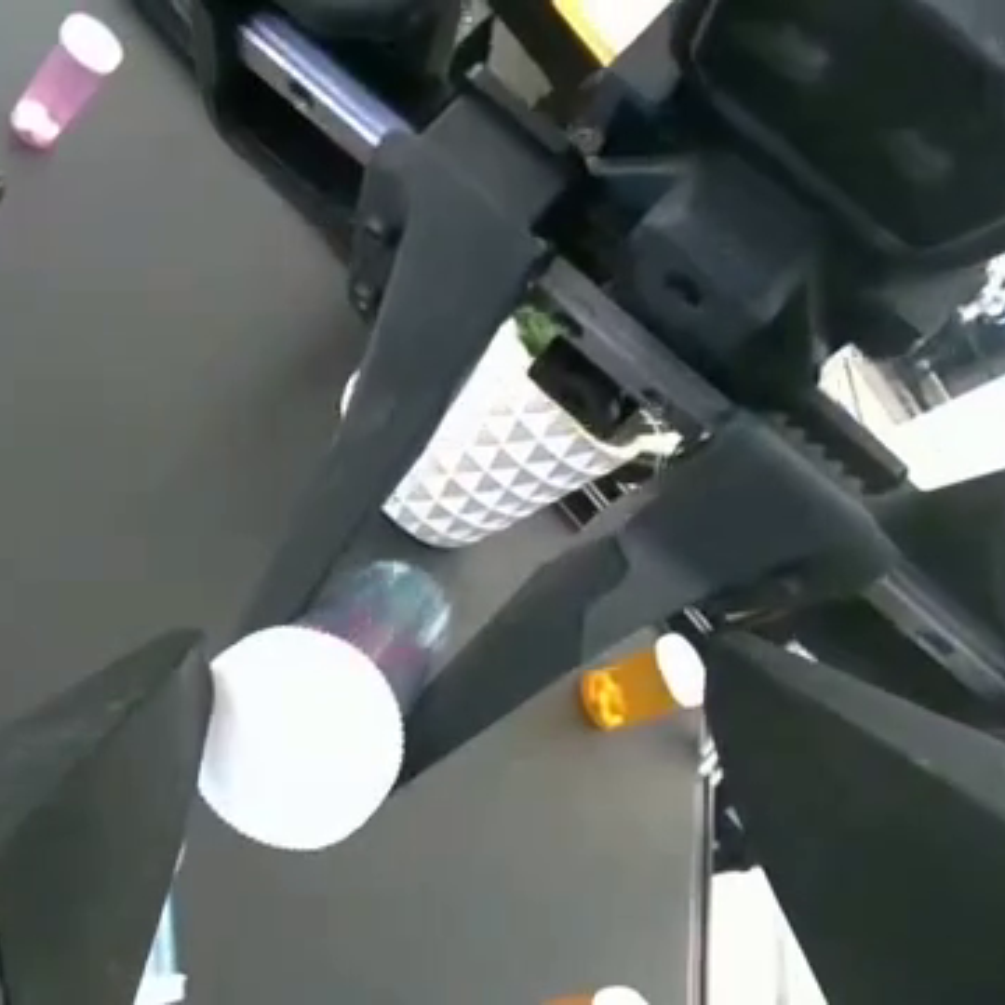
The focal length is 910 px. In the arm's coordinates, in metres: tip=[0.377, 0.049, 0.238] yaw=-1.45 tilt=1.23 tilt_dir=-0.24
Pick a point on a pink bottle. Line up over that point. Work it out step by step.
Pink bottle: at (82, 60)
Going straight down, the gripper lands at: (398, 700)
Offset right in the picture ≈ -0.053 m
Offset up in the picture ≈ 0.361 m
Picture right, in the arm's axes = (cos(yaw), sin(yaw)) = (cos(-1.45), sin(-1.45)) = (0.121, -0.993)
Picture up, in the arm's axes = (-sin(yaw), cos(yaw)) = (0.993, 0.121)
Move = offset right × picture right + offset up × picture up = -0.053 × (0.121, -0.993) + 0.361 × (0.993, 0.121) = (0.352, 0.096) m
New position = tip + move = (0.377, 0.049) + (0.352, 0.096) = (0.729, 0.145) m
Distance to move = √(0.352² + 0.096²) = 0.365 m
Lined up before moving (within 0.02 m)? 0.365 ≥ 0.02, so no
